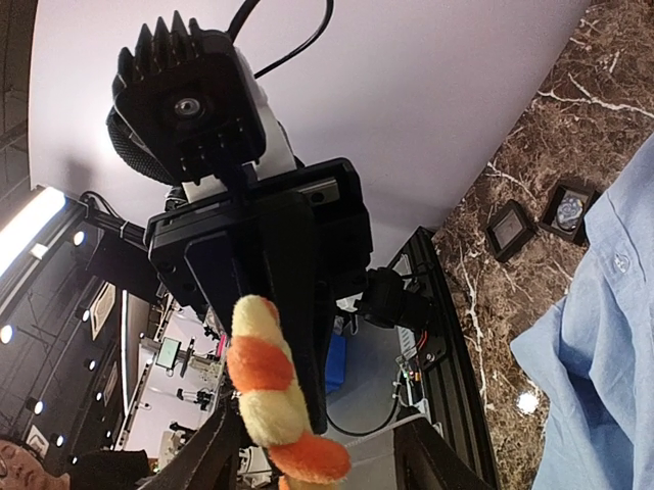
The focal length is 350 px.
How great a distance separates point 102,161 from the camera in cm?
65.1

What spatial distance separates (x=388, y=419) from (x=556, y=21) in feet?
2.488

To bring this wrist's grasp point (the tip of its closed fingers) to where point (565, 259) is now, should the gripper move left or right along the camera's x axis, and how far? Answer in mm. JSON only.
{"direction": "right", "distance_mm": 301}

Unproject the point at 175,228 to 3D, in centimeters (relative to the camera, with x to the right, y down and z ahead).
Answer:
(-6.2, -0.7, 14.4)

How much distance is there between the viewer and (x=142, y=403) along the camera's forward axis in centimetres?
304.1

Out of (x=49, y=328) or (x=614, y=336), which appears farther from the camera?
(x=49, y=328)

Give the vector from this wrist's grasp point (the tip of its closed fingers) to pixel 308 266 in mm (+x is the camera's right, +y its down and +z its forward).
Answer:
(-4, -44, 32)

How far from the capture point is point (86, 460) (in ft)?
2.523

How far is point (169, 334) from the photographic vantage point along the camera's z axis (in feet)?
11.575

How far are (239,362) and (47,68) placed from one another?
0.791 metres

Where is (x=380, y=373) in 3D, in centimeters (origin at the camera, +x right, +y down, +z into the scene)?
(12.6, 25.5, 66.1)

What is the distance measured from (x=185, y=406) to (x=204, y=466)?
13.143ft

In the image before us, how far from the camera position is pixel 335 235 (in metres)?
0.157

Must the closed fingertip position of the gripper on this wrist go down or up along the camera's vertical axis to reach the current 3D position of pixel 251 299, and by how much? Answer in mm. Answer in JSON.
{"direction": "up", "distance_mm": 38}

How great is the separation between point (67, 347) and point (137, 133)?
5295 mm

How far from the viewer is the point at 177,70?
0.249 feet

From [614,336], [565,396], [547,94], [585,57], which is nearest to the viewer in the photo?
[614,336]

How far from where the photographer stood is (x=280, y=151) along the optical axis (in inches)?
6.09

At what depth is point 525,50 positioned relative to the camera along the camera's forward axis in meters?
0.456

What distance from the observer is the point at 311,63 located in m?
0.522

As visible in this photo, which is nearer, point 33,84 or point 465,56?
point 465,56

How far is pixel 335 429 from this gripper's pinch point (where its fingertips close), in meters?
0.740

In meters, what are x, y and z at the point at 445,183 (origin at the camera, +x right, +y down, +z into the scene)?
(0.246, -0.120, 0.641)

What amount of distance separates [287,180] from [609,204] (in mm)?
216

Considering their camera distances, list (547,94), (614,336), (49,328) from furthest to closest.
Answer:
(49,328), (547,94), (614,336)

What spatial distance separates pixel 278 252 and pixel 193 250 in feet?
0.113

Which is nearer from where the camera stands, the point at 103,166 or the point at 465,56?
the point at 465,56
